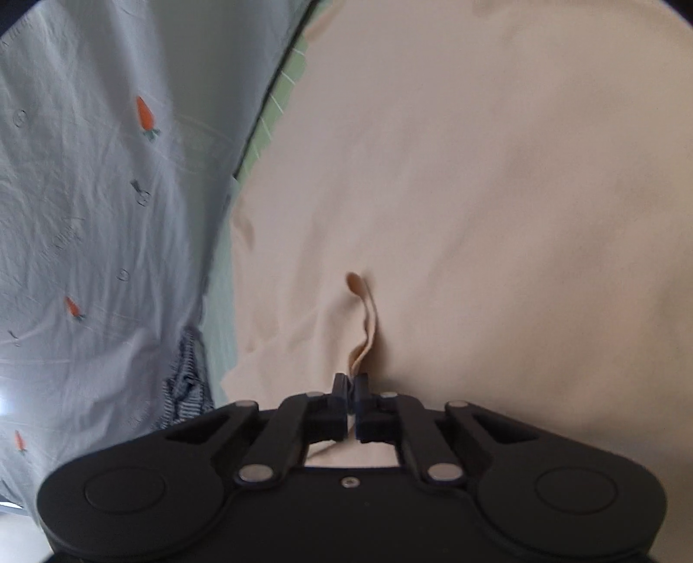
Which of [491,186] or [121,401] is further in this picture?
[121,401]

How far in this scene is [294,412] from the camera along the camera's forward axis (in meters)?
0.085

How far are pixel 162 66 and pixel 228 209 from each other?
0.264 meters

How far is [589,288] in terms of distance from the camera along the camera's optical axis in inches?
3.13

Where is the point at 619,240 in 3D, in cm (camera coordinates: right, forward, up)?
(7.9, 7.1, 1.7)

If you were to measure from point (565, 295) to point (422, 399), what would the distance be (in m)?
0.075

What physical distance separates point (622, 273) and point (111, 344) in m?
0.826

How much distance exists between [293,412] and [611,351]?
95 millimetres

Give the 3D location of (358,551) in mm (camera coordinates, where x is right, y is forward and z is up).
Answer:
(1, 37, -38)

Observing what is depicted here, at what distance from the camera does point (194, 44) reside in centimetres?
28.3

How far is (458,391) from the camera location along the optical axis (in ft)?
0.391

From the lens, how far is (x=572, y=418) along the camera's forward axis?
3.14 inches

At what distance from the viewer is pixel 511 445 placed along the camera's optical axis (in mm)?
60

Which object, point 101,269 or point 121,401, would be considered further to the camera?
point 121,401

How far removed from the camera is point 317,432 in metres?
0.092

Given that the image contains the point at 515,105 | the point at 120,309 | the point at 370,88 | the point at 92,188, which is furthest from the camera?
the point at 120,309

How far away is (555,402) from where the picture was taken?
8.5 cm

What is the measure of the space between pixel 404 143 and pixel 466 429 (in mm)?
136

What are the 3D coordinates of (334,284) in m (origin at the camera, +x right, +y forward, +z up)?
(-0.012, 0.194, 0.008)

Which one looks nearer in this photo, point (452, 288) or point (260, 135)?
point (452, 288)

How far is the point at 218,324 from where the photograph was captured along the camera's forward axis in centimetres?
50.0

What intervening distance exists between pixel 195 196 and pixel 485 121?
1.568 feet

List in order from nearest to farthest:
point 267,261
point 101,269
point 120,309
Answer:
point 267,261, point 101,269, point 120,309
